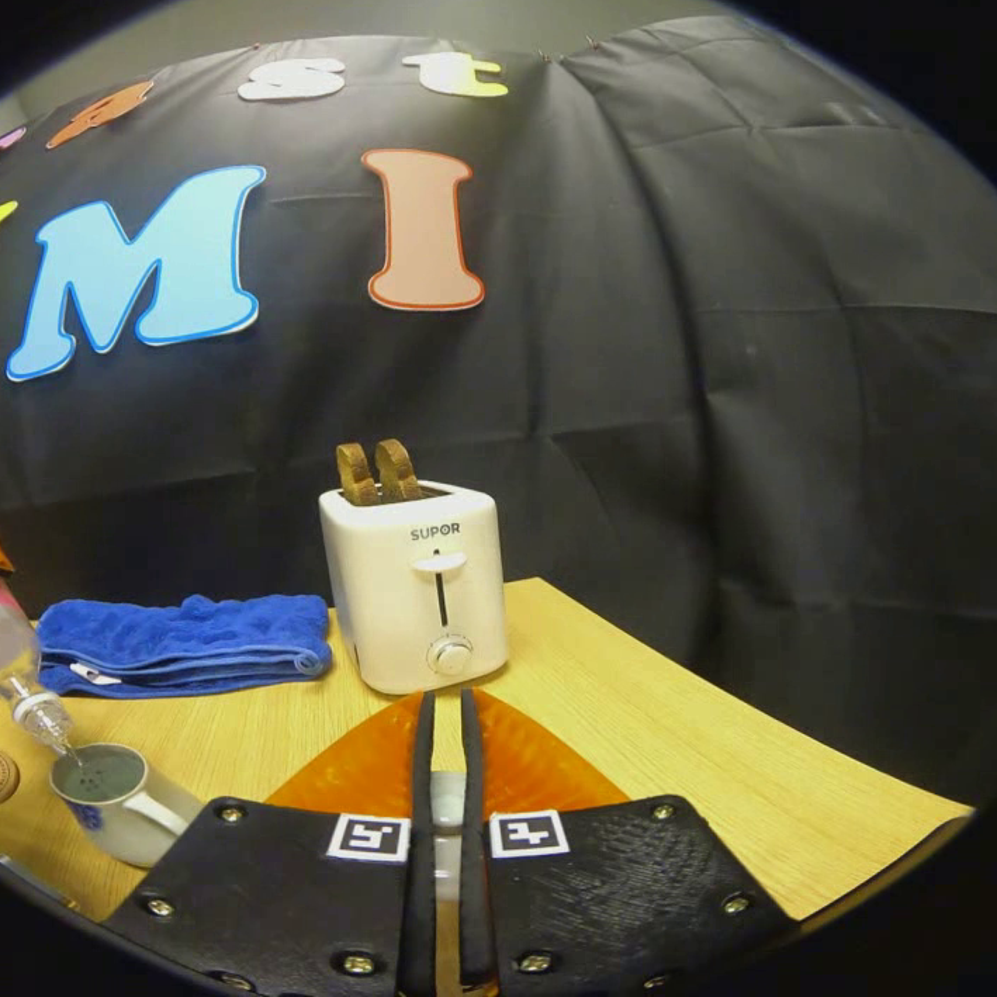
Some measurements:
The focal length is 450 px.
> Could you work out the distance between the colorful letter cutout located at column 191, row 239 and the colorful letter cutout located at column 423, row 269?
Approximately 12.1 inches
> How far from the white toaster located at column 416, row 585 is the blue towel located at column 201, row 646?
Approximately 8.8 inches
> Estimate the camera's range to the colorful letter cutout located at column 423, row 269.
Approximately 20.2 inches
